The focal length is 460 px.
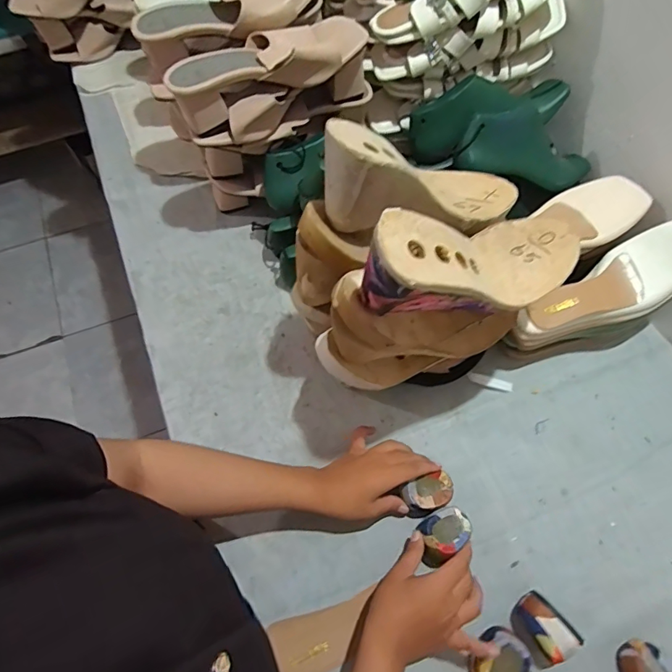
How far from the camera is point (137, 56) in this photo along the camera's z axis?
86.0 cm

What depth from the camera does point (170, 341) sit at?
0.630 metres

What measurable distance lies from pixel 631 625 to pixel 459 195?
50.4 centimetres

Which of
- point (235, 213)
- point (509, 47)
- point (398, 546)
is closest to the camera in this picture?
point (398, 546)

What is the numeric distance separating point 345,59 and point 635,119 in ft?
1.272

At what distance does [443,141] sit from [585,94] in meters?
0.216

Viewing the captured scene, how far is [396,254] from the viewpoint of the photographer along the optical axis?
31.7cm

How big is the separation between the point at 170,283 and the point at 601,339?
2.048 ft

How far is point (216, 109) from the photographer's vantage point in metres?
0.535

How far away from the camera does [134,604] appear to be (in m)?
0.234

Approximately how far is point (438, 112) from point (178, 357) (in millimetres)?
491

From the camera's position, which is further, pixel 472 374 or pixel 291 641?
pixel 472 374

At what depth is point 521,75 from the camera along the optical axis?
0.664 meters

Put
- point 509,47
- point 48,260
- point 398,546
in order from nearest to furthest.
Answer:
point 398,546 < point 509,47 < point 48,260

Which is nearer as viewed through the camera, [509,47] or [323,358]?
[323,358]

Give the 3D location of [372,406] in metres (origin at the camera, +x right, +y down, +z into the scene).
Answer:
(0.047, 0.092, 0.603)

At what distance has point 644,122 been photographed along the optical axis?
0.592m

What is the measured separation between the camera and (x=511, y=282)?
1.394 feet

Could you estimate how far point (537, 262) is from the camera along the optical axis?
0.443m

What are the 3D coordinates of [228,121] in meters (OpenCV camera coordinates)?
(-0.128, -0.256, 0.550)

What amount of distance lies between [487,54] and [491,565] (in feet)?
2.127

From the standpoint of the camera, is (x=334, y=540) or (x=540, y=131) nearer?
(x=334, y=540)

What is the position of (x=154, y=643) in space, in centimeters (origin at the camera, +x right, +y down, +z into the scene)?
(-9.0, 15.3, 22.9)
